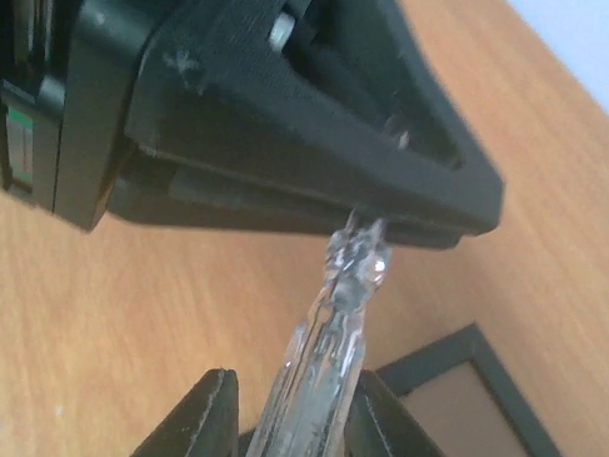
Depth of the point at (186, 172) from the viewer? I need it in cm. 9.4 cm.
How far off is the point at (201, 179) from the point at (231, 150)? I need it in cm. 2.1 cm.
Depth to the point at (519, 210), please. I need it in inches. 16.8 in.
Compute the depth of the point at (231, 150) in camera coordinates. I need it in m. 0.075 m.
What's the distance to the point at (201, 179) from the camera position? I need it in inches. 3.7 in.
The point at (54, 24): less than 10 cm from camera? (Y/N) Y.
